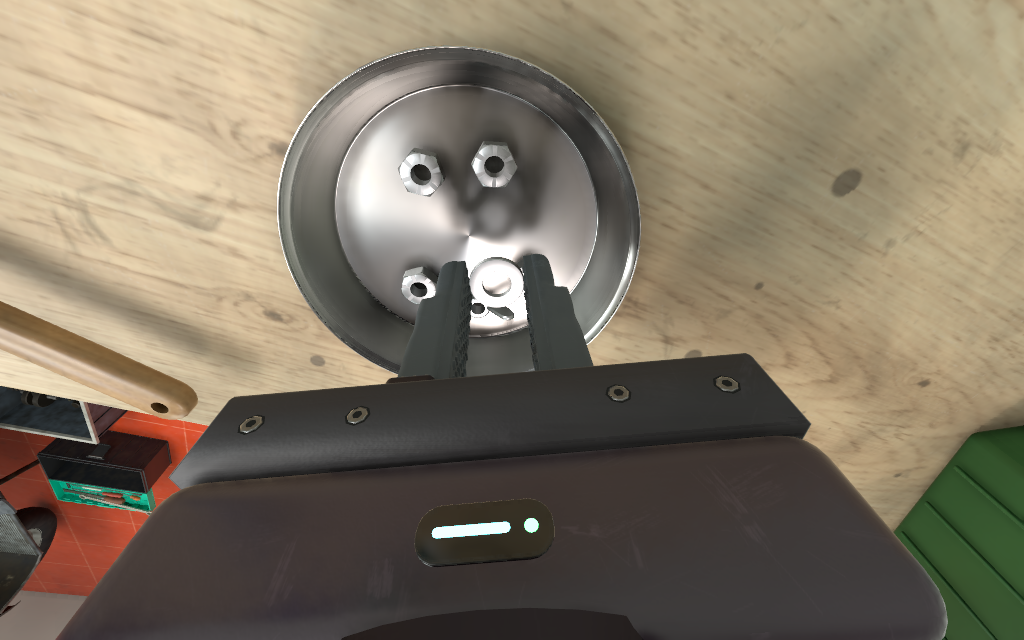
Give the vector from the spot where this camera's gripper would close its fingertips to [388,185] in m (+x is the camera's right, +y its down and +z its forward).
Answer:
(-0.049, -0.043, 0.007)

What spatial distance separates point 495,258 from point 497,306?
0.023 metres

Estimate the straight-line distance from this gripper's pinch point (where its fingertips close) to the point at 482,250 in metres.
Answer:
0.032

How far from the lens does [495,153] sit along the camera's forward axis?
0.154m

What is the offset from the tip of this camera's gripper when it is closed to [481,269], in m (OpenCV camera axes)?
(-0.006, -0.003, -0.006)

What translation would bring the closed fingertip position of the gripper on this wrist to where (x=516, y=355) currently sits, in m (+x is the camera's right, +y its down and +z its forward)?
(0.009, 0.038, 0.045)

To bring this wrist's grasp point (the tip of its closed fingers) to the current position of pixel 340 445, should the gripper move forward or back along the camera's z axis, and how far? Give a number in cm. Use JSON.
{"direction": "back", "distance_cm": 9.6}

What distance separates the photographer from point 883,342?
251 mm

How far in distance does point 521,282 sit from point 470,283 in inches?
0.87

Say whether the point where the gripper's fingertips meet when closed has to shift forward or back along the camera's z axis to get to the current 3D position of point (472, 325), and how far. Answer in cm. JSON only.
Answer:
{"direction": "forward", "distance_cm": 5.2}

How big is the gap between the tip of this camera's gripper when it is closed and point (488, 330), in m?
0.060

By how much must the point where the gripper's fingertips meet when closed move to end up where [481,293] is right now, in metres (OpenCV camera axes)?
(-0.007, 0.007, 0.001)

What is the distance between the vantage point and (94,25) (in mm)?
143

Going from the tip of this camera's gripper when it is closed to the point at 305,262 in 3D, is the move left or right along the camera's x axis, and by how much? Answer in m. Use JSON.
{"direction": "left", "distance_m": 0.084}

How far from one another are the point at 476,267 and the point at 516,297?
23mm

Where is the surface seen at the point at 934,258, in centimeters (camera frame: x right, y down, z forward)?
(24.5, -3.6, 21.6)

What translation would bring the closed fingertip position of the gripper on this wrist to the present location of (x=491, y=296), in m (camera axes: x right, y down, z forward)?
(-0.002, 0.008, 0.002)

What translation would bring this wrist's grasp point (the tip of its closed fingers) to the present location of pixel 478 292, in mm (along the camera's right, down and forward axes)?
(-8, 6, 1)

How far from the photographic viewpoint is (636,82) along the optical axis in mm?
161

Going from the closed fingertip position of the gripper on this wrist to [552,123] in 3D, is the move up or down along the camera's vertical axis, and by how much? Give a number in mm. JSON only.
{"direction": "up", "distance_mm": 65}
